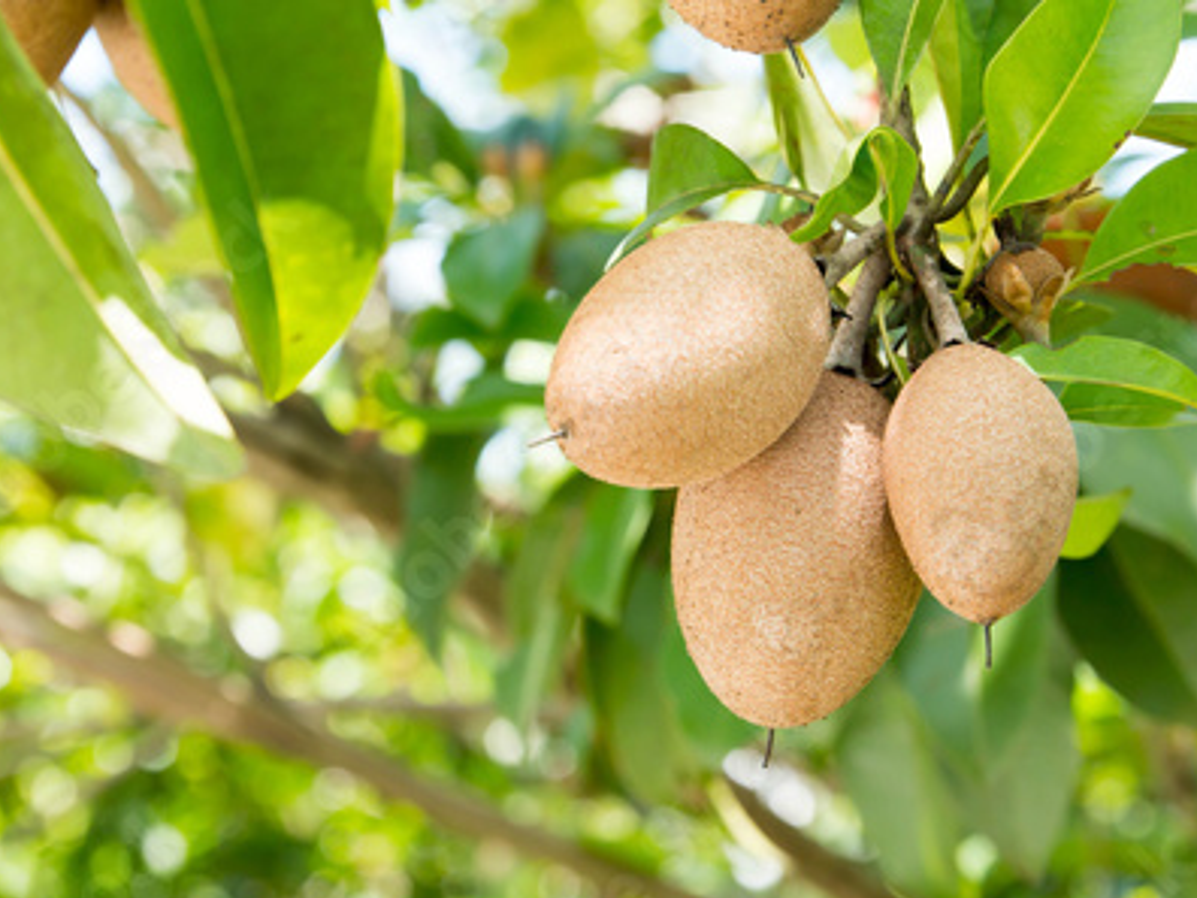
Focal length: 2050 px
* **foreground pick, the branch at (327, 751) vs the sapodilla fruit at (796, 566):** the sapodilla fruit
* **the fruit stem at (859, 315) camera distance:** 46.2 cm
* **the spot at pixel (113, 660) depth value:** 88.2 cm
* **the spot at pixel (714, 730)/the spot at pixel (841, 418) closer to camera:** the spot at pixel (841, 418)
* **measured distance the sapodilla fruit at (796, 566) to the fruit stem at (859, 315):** 6.2 cm
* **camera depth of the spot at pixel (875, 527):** 44.5 cm
